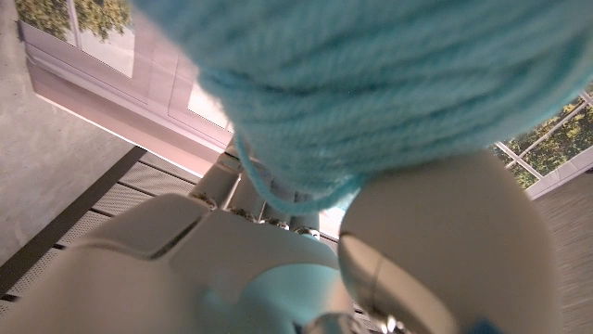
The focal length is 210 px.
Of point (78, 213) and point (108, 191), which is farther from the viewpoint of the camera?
point (108, 191)

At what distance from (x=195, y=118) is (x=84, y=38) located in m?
0.298

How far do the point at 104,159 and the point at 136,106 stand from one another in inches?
33.21

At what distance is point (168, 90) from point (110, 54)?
0.486ft

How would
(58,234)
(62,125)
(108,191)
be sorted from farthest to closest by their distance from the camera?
(108,191)
(58,234)
(62,125)

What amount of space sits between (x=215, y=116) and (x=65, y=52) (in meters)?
0.399

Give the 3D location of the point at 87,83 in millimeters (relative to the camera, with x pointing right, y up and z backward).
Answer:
(-609, 241, -590)

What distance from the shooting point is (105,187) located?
119.6cm

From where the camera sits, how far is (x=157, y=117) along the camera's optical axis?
63.0cm

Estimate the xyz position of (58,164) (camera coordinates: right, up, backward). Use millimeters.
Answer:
(-1044, 38, -891)

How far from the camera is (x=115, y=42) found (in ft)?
1.705

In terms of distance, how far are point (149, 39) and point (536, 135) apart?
44.47 inches

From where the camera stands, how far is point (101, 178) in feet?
3.966

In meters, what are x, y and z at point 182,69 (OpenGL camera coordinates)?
(-0.314, 0.258, -0.549)

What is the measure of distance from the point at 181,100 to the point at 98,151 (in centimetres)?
89.6

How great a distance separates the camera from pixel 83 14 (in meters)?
0.487

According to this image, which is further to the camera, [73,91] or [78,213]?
[78,213]

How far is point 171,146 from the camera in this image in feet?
2.241

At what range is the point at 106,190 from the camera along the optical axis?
3.908 ft

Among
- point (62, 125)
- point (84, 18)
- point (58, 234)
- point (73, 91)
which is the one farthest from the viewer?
point (58, 234)

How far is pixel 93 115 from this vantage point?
25.57 inches

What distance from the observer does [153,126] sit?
0.648m
